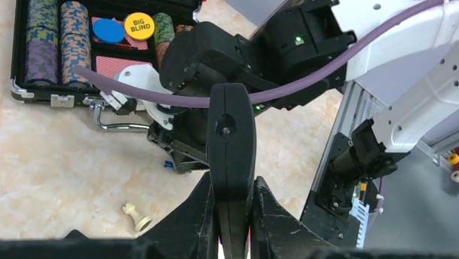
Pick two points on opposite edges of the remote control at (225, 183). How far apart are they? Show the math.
Actual size ~ 1.2 cm
Opposite edges: (211, 183), (253, 183)
Size in pixels = 253 - 211 = 42 px
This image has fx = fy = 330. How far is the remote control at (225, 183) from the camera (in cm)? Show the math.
Distance = focal length * actual size / size in pixels = 330 * 1.2 / 42 = 9.4 cm
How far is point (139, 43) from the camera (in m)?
0.56
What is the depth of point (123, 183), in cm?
44.7
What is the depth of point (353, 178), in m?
0.60
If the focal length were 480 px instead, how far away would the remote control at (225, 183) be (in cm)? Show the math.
Distance = focal length * actual size / size in pixels = 480 * 1.2 / 42 = 13.7 cm
